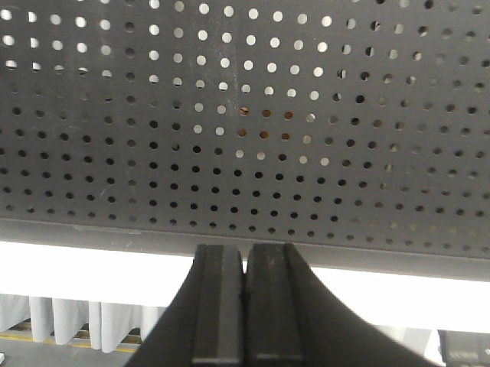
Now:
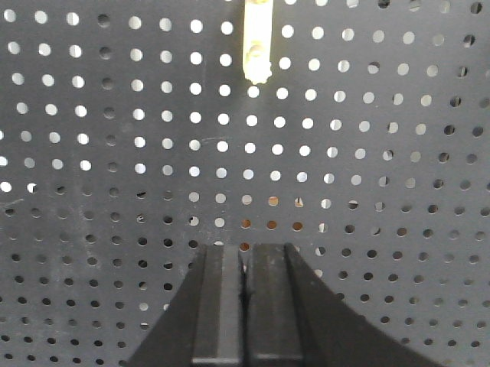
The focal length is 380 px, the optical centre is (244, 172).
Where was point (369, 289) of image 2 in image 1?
[365, 91]
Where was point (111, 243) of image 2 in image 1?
[125, 31]
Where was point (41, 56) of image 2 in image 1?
out of view
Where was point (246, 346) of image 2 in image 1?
on the gripper
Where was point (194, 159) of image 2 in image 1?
out of view
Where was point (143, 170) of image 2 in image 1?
out of view
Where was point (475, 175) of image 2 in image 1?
out of view
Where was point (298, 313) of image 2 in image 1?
on the gripper
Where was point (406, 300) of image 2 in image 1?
[399, 103]
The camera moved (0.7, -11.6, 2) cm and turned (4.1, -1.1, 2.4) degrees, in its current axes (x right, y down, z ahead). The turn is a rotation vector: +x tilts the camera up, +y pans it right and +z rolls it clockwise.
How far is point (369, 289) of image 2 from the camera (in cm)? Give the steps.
Same point in image 1: (365, 91)
Lens distortion: small
Corrected for the turn = (365, 91) rotated by (-4.1, 1.1, -2.4) degrees = (369, 114)
Shift in y = 114 - 289 = -175 px
Pixels from centre = 114 - 172 = -58 px
Depth = (focal length * move down - pixels from centre * move ahead) / shift = (380 * (-11.6) - (-58) * 2) / (-175) = (-4408 - (-116)) / (-175) = -4292 / (-175) = 24.5 cm
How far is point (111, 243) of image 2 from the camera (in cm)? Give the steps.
Same point in image 1: (125, 31)
Lens distortion: small
Corrected for the turn = (125, 31) rotated by (-4.1, 1.1, -2.4) degrees = (131, 67)
Shift in y = 67 - 243 = -176 px
Pixels from centre = 67 - 172 = -105 px
Depth = (focal length * move down - pixels from centre * move ahead) / shift = (380 * (-11.6) - (-105) * 2) / (-176) = (-4408 - (-210)) / (-176) = -4198 / (-176) = 23.9 cm
